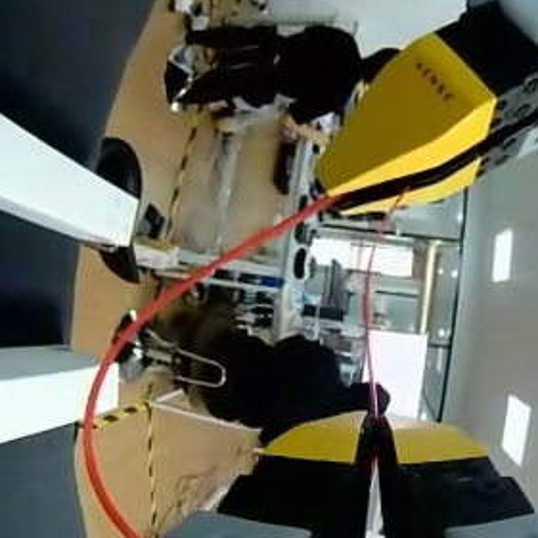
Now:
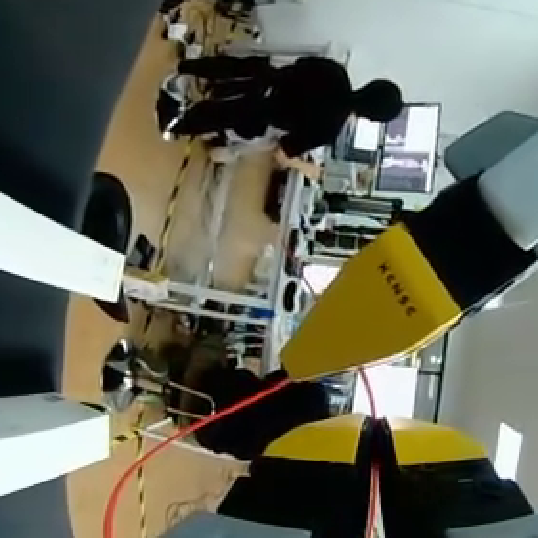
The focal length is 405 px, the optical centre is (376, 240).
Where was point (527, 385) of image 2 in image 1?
[535, 357]
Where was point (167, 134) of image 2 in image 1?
[175, 105]
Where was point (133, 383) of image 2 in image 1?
[142, 354]
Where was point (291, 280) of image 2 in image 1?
[301, 247]
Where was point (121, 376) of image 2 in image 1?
[131, 346]
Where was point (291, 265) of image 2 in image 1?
[301, 232]
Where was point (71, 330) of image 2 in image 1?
[80, 301]
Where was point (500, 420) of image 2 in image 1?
[509, 393]
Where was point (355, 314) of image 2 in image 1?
[391, 106]
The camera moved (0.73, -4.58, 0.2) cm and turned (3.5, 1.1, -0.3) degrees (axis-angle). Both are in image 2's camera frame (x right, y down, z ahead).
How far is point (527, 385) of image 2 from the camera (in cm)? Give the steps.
Same point in image 1: (535, 357)
Lens distortion: too large to triangulate
Depth by eye ~ 325.3 cm
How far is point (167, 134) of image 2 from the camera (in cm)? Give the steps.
Same point in image 1: (175, 105)
Lens distortion: too large to triangulate
Depth by eye ~ 186.8 cm
